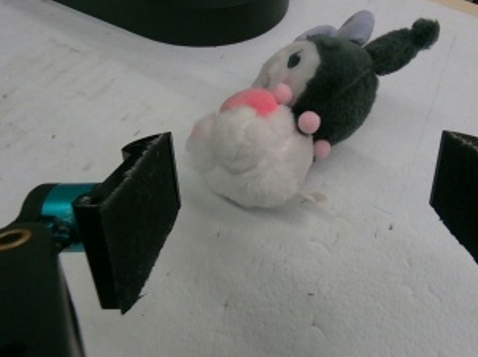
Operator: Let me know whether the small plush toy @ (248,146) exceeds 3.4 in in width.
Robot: No.
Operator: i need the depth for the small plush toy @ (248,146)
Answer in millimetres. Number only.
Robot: 140
